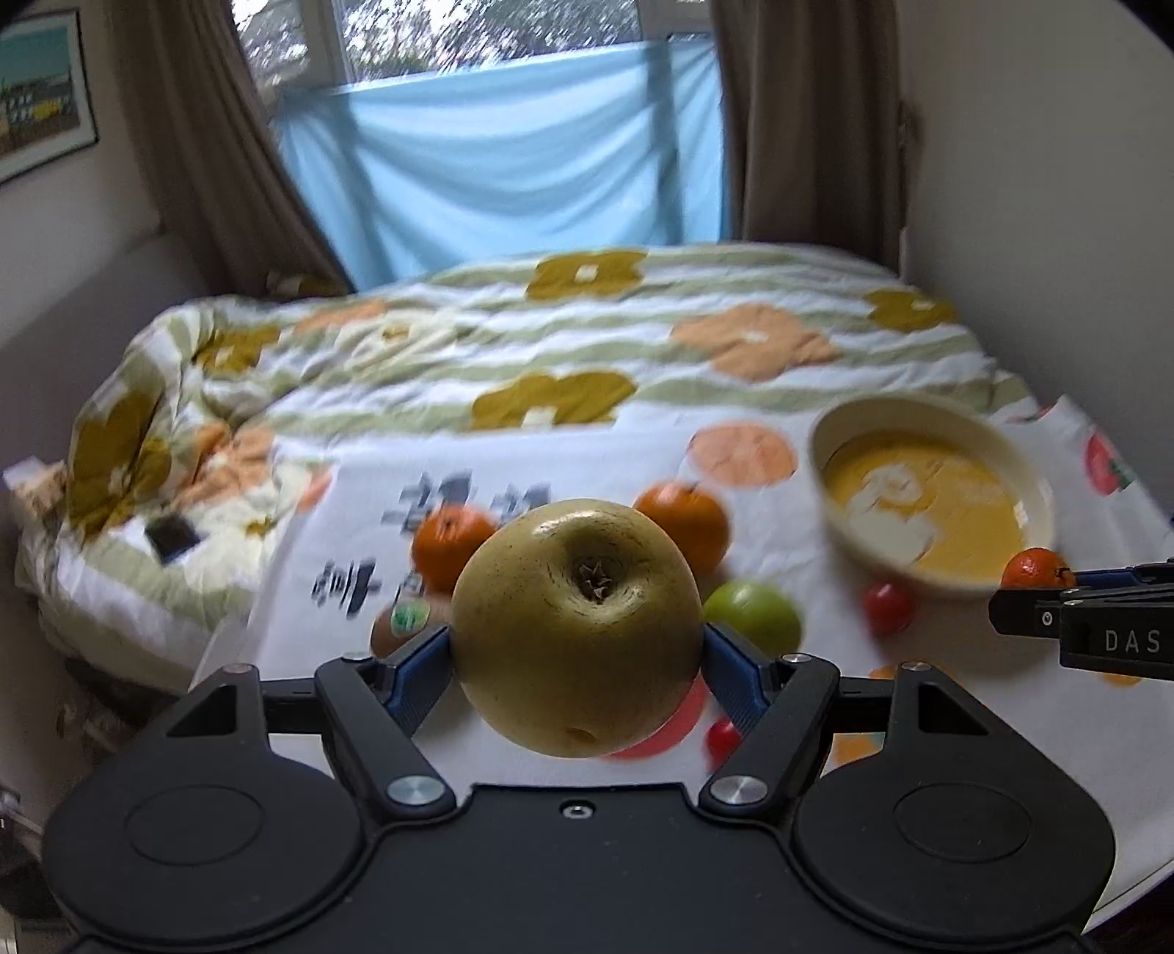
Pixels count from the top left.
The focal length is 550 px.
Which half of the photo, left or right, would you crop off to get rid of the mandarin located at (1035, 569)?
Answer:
Right.
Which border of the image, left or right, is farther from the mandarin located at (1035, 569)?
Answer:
Left.
